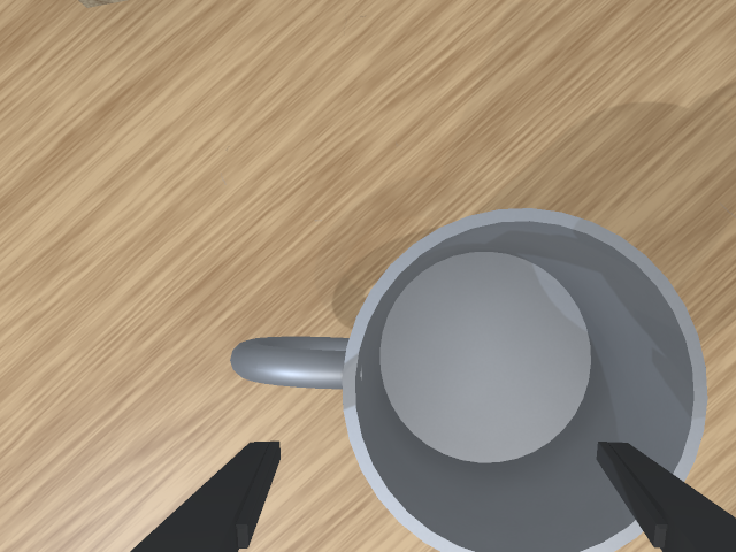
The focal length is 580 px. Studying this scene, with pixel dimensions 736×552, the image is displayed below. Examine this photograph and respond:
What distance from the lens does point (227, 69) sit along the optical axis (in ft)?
0.74

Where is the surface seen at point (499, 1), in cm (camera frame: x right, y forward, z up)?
(5.0, 21.8, 10.4)

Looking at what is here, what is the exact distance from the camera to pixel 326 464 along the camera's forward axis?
0.22m

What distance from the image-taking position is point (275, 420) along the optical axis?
0.718ft

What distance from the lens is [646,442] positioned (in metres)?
0.14

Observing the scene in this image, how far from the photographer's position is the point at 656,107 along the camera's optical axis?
211mm

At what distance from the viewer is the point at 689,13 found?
21.2 centimetres

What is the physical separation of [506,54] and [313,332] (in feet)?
0.42

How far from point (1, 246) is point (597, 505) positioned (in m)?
0.23

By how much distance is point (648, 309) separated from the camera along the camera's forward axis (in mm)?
142

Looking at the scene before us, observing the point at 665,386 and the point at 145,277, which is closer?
the point at 665,386

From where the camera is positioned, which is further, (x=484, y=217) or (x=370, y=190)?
(x=370, y=190)

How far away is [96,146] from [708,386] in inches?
9.74

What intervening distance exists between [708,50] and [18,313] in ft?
0.92

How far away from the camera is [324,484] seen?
0.709ft

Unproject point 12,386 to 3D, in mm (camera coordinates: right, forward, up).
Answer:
(-135, 229, -42)
